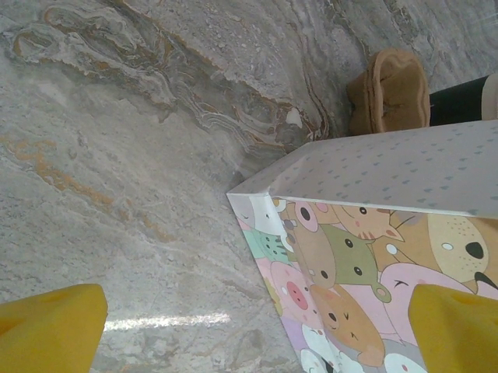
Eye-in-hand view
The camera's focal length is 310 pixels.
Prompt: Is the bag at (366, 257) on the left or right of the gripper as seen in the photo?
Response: right

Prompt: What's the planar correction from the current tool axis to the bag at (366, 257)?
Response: Right 60 millimeters, then down 34 millimeters.

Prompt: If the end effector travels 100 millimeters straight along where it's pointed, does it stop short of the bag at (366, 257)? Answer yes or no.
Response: No.

